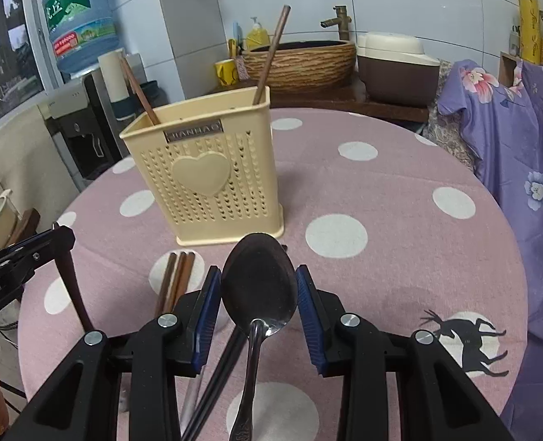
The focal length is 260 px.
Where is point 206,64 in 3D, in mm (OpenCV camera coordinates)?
(-258, -629, 865)

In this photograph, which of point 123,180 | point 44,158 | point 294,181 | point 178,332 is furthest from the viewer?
point 44,158

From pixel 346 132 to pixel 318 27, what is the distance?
70.8 cm

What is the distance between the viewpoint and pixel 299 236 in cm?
28.7

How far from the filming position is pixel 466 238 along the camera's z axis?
240mm

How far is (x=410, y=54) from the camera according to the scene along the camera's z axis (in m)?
0.433

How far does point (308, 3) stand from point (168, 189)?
1017 mm

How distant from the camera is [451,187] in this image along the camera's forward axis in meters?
0.309

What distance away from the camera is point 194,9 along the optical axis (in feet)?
2.295

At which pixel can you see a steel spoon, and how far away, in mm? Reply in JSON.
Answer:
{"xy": [257, 292], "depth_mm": 108}

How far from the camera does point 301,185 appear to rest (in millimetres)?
357

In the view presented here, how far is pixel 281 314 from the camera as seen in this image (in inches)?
4.33

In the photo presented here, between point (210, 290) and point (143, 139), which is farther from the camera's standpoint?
point (143, 139)

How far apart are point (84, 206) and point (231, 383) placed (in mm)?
440

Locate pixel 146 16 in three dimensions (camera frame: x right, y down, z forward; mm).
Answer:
(-427, -705, 585)

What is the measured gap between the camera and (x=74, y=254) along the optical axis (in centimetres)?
30.9

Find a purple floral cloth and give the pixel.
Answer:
[526,189]

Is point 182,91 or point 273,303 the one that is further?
point 182,91

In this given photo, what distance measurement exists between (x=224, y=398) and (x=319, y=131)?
46.8cm
